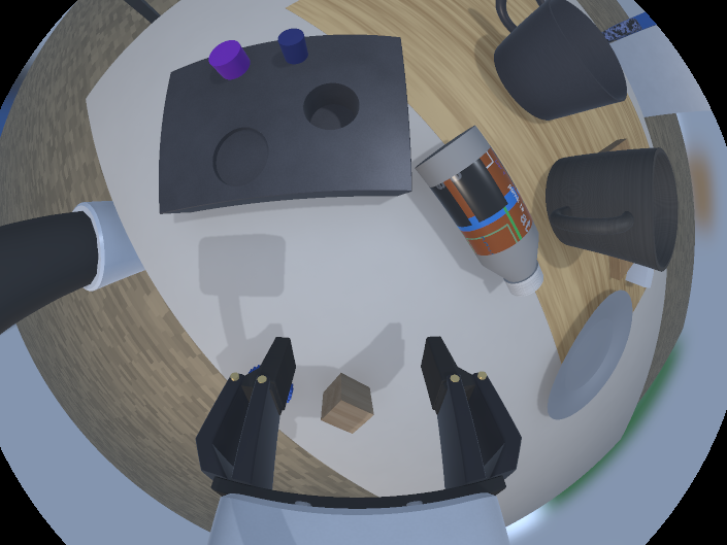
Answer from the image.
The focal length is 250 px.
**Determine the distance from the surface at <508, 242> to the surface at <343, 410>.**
16 cm

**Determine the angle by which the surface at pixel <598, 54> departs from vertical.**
0 deg

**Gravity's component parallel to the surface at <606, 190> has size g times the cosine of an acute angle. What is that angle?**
0 deg

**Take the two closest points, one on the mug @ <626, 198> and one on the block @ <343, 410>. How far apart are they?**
19 cm

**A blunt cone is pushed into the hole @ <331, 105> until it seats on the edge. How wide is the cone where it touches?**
3 cm

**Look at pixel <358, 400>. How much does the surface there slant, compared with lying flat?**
90 deg

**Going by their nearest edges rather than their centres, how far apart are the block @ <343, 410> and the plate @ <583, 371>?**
21 cm

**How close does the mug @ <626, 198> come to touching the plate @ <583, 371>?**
8 cm

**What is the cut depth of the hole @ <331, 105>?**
3 cm

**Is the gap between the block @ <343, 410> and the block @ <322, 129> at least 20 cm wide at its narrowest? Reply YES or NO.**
NO

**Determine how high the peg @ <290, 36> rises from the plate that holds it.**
2 cm

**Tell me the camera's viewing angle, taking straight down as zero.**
14 deg

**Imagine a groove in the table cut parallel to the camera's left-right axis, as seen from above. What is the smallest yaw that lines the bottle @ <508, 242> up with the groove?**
50 deg

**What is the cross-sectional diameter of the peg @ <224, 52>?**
2 cm

